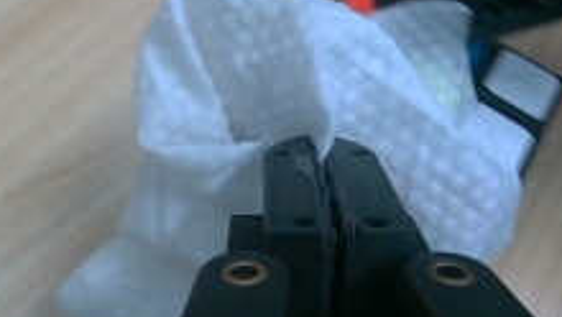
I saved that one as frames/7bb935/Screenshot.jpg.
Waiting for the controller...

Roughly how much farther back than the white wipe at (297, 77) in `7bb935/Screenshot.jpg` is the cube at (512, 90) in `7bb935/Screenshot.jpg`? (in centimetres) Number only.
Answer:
3.8
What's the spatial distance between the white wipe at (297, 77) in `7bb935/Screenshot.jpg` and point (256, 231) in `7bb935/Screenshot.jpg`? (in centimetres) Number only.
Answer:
2.5
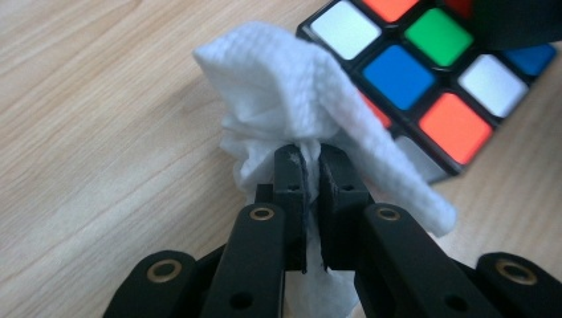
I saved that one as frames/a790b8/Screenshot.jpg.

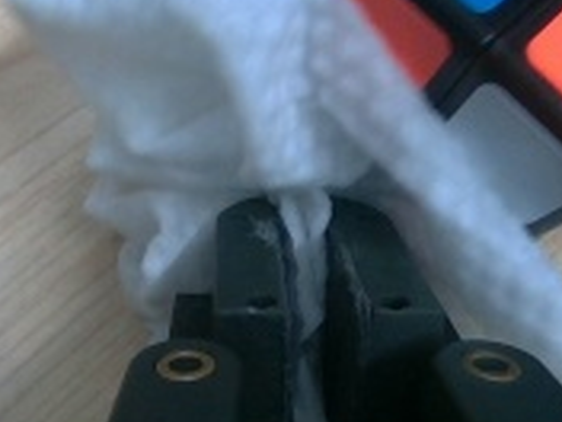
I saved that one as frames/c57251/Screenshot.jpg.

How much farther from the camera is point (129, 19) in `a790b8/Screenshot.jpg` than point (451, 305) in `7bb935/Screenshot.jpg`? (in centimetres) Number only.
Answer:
7.0
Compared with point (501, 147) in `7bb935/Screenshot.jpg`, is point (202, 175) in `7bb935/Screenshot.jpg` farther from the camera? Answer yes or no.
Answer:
no
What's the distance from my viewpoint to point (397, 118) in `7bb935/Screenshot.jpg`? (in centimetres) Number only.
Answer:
9.1
